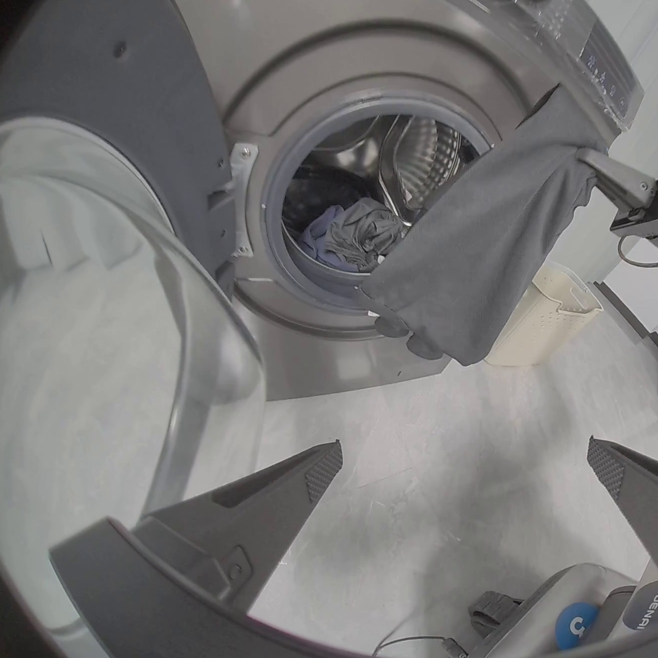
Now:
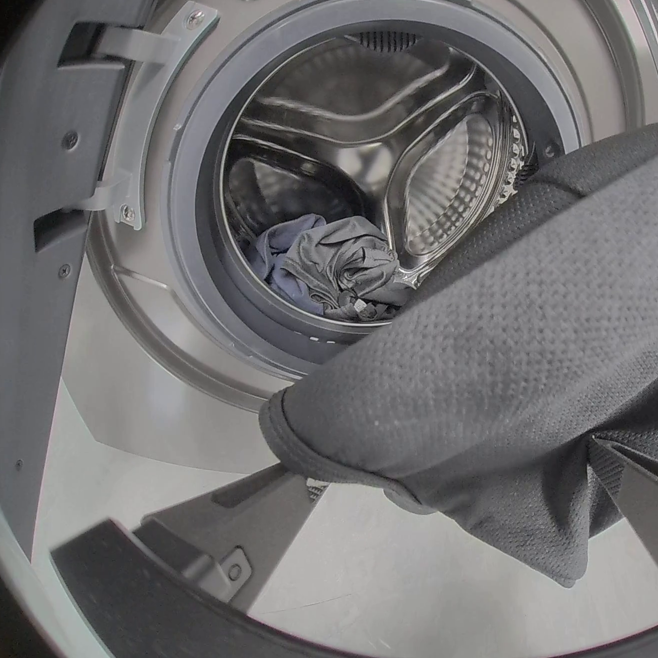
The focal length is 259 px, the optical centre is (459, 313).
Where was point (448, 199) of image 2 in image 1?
[429, 164]
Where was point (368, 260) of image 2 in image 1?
[379, 229]
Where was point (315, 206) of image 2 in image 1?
[330, 196]
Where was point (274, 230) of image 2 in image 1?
[312, 225]
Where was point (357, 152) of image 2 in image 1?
[351, 150]
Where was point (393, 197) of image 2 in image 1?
[385, 170]
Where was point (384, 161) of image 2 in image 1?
[372, 147]
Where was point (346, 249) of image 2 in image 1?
[362, 224]
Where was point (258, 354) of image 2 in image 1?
[329, 302]
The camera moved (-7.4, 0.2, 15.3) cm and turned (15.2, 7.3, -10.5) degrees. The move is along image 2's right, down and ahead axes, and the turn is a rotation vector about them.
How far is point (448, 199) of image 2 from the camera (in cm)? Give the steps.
Match in image 1: (429, 164)
Lens distortion: too large to triangulate
Estimated depth: about 50.6 cm
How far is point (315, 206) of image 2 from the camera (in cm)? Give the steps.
Match in image 1: (330, 196)
Lens distortion: too large to triangulate
Estimated depth: about 38.2 cm
